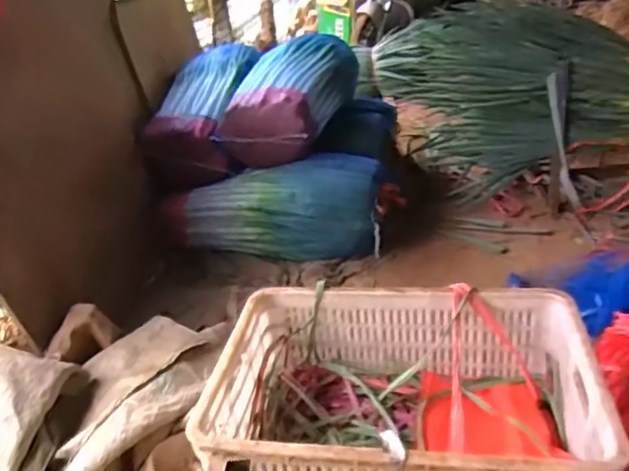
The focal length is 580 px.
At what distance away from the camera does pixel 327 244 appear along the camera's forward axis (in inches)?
59.98

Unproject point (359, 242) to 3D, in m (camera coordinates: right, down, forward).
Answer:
(0.118, 0.019, 1.524)

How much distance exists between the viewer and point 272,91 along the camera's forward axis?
149.3 cm

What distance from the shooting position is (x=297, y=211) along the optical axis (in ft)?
4.80

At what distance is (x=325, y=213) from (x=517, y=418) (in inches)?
28.33

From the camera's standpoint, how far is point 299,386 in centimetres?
98.6

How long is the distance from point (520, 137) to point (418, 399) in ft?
3.30

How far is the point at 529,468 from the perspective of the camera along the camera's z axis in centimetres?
63.1

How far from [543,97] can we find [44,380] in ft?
4.56

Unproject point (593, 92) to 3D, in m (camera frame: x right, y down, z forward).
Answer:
(0.764, -0.394, 1.580)

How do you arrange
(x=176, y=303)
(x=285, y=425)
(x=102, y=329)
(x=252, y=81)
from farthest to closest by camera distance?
1. (x=252, y=81)
2. (x=176, y=303)
3. (x=102, y=329)
4. (x=285, y=425)

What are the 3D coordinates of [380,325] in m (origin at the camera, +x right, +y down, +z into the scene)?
(0.112, 0.153, 0.983)

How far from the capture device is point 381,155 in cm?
171.5

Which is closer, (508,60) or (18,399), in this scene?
(18,399)

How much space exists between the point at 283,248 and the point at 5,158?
0.68m

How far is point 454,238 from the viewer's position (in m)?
1.67

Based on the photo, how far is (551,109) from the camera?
1.58 meters

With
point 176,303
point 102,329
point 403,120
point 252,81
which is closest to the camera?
point 102,329

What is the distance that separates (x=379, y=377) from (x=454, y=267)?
0.60 meters

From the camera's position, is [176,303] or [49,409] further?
[176,303]

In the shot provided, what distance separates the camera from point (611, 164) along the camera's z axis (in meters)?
1.88

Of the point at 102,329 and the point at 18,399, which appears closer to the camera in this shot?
the point at 18,399

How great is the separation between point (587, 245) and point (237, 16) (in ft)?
6.23
